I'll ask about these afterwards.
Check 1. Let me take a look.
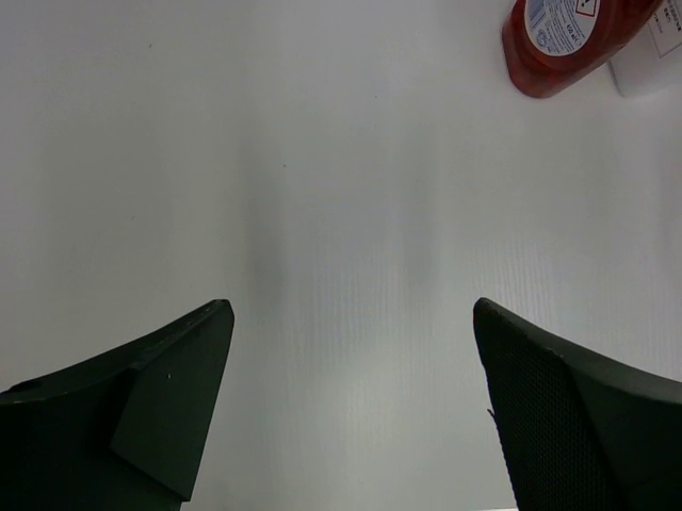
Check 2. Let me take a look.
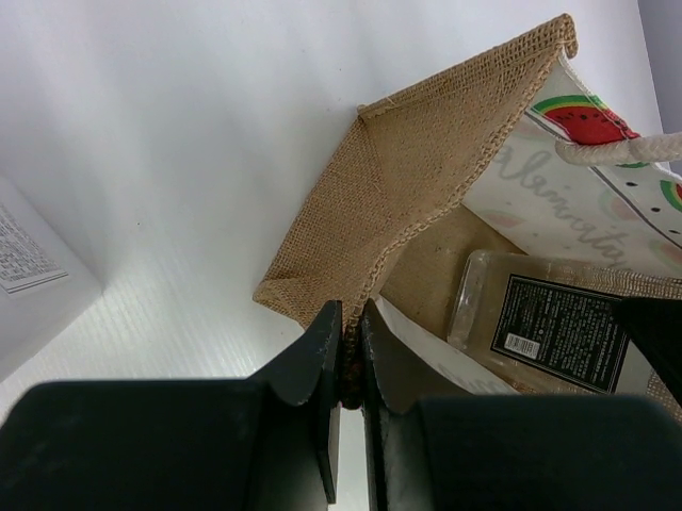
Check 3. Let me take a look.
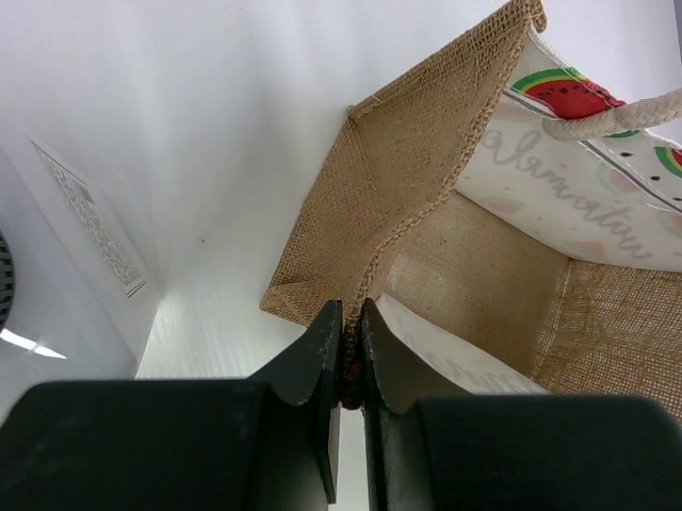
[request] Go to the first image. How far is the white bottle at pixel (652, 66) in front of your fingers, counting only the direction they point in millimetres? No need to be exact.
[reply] 240 millimetres
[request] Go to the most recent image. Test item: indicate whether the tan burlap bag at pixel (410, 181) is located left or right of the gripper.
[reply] Right
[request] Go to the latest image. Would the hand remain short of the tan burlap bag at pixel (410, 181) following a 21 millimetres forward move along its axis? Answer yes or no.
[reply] Yes
